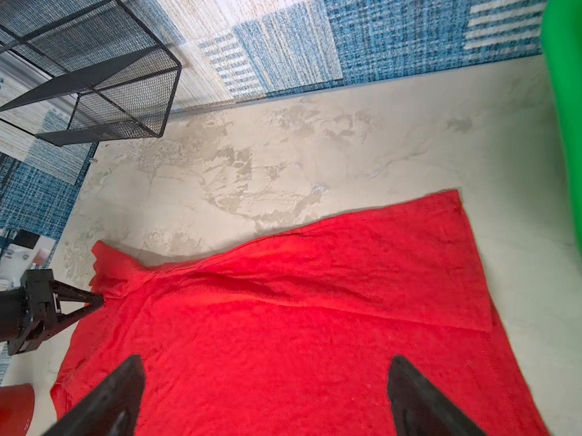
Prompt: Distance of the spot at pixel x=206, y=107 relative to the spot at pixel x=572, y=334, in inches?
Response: 21.5 in

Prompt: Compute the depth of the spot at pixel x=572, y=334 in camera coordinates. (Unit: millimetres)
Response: 225 mm

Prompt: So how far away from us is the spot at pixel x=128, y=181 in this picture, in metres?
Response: 0.530 m

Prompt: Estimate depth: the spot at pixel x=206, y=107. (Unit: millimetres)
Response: 504 mm

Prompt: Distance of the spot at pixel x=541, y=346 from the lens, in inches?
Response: 9.0 in

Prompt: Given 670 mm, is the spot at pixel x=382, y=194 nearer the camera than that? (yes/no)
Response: yes

